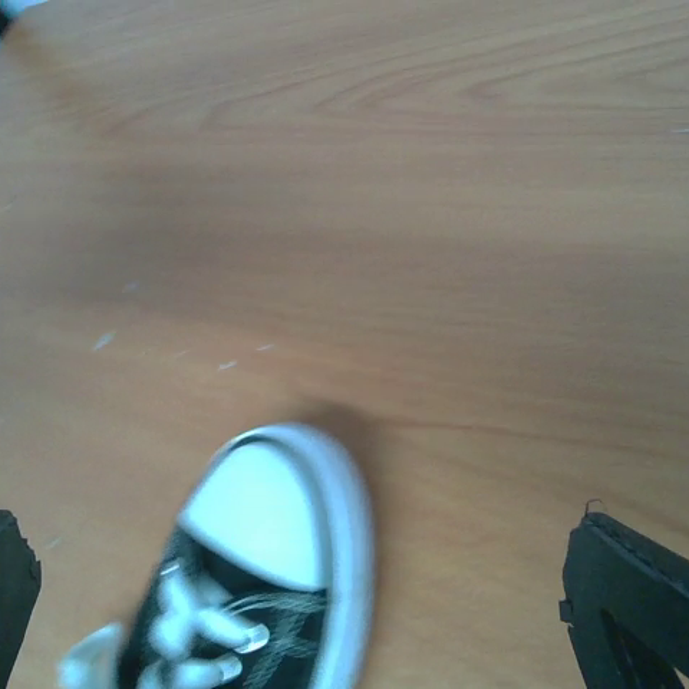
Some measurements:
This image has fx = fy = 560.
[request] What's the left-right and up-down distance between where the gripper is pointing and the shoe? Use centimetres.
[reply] 1.4 centimetres left / 10.0 centimetres down
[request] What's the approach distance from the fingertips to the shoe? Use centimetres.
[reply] Roughly 7.0 centimetres
